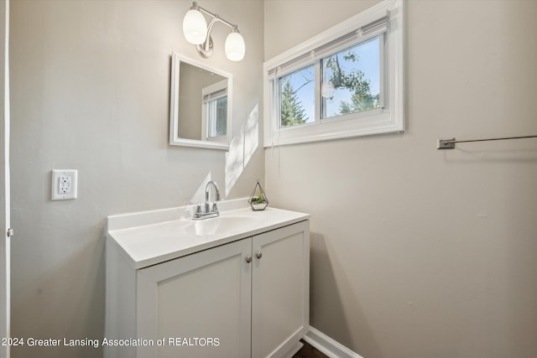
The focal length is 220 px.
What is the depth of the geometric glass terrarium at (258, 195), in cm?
152.1
